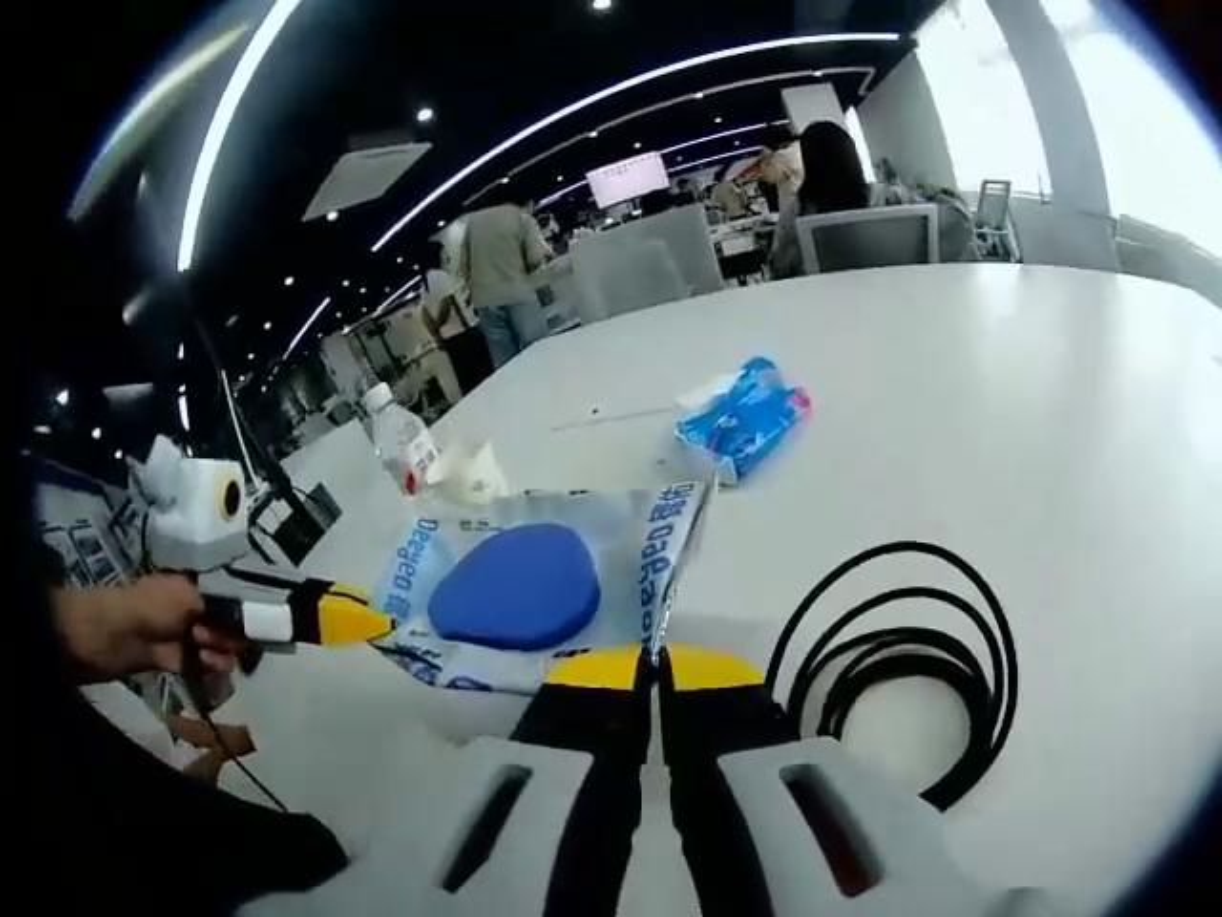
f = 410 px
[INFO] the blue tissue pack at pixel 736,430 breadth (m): 0.07
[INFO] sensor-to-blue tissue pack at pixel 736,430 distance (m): 0.34
